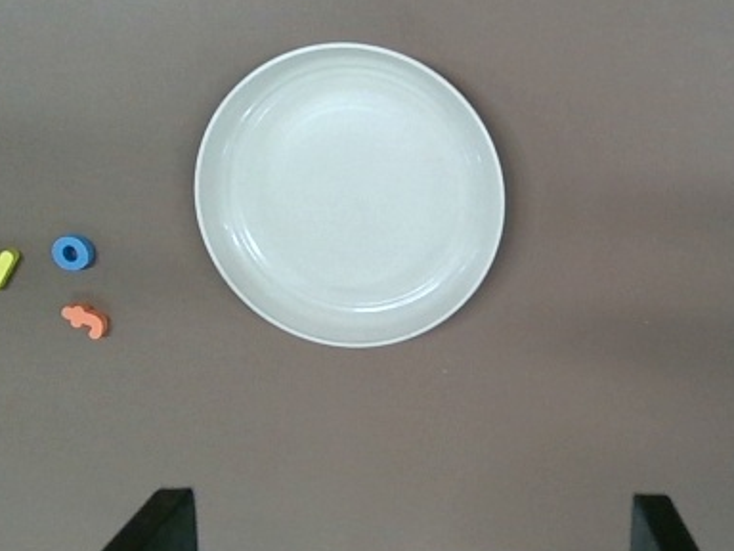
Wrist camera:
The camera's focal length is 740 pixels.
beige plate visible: yes
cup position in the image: not in frame
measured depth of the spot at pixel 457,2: 45 centimetres
